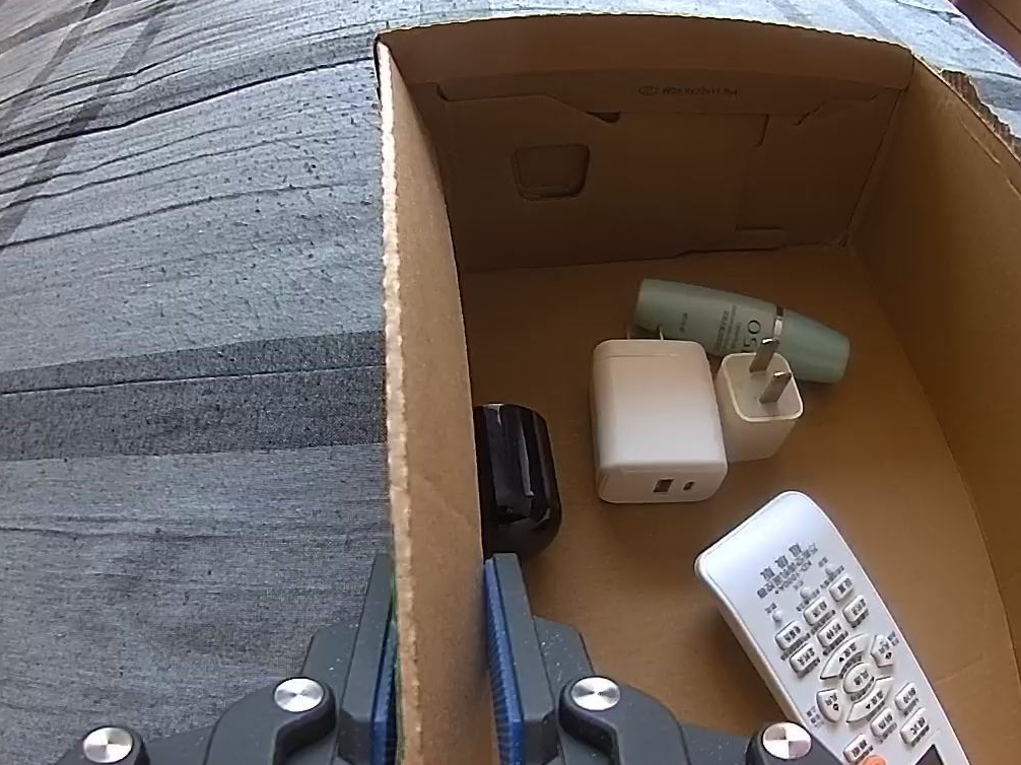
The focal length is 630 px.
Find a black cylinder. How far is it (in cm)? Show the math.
Position in the image: (514, 470)
Endpoints: (513, 404), (524, 558)
Apparent span = √((524 - 513)² + (558 - 404)²) = 154 px
Actual span ≈ 4.7 cm
Depth = focal length × actual span / apparent span = 630 × 4.7 / 154 = 19.2 cm
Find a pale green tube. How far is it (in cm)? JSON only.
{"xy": [734, 327], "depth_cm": 21.2}
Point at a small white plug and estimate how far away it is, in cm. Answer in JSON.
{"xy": [753, 404], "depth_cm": 18.6}
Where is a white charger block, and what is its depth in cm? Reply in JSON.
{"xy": [652, 423], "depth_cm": 18.9}
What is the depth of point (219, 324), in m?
0.266
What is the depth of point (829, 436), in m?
0.206
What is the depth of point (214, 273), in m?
0.286
